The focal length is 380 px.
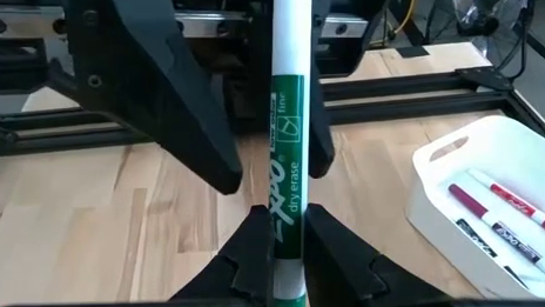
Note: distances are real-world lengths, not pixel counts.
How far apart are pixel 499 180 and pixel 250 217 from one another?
448mm

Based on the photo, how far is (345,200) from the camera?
0.45m

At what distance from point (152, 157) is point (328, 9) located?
40.2 centimetres

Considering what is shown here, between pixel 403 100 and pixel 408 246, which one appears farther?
pixel 403 100

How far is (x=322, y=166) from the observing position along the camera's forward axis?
0.380ft

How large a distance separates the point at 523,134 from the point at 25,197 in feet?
1.91

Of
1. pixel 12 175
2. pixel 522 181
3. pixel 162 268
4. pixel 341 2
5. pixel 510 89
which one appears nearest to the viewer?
pixel 341 2

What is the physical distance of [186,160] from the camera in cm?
11.2

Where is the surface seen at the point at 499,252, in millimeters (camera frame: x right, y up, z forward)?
(227, -99, 391)

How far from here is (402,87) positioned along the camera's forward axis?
0.58 meters

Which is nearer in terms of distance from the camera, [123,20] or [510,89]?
[123,20]

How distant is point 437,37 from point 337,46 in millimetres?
2029

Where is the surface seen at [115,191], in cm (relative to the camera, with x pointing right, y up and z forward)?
(-19.7, -4.7, 46.7)

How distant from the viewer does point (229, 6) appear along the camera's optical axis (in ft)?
0.51

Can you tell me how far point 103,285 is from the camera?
0.38m

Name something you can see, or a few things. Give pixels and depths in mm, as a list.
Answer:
- green label (284, 120): 95 mm

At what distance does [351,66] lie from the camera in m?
0.21

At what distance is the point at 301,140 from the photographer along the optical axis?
9.6 centimetres
